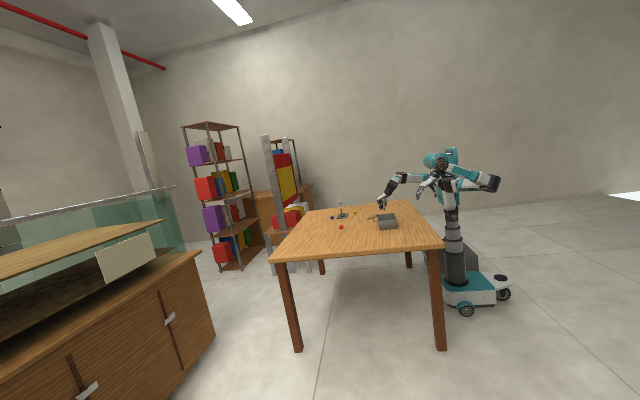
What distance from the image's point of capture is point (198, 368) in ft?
6.61

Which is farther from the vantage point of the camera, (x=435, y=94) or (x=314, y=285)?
(x=435, y=94)

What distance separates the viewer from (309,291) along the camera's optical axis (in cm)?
287.3

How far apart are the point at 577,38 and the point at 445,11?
82.69 inches

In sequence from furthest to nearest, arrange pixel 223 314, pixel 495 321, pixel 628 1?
pixel 628 1
pixel 223 314
pixel 495 321

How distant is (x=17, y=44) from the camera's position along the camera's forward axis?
366.7 cm

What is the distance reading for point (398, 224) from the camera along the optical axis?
2.05 metres

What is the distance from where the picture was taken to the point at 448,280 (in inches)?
86.59

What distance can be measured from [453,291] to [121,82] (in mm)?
5289

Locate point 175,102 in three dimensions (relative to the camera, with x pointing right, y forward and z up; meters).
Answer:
(-3.119, 5.263, 2.104)

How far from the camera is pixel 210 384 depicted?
72.52 inches

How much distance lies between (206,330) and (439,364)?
1941 millimetres

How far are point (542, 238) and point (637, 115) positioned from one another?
10.105 feet

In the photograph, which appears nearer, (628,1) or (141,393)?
(141,393)

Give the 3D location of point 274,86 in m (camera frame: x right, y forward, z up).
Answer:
(-0.904, 4.847, 2.255)

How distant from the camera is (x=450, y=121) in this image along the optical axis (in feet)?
14.62

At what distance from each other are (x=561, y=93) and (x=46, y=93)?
27.757ft

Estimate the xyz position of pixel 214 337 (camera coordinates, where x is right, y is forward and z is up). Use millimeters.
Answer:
(-1004, 2321, -1308)

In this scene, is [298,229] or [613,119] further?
[613,119]

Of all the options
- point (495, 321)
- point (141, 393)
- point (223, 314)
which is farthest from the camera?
point (223, 314)

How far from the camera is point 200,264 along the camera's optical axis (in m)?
4.36

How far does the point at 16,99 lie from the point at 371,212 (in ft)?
17.51

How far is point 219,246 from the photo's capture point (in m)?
3.69
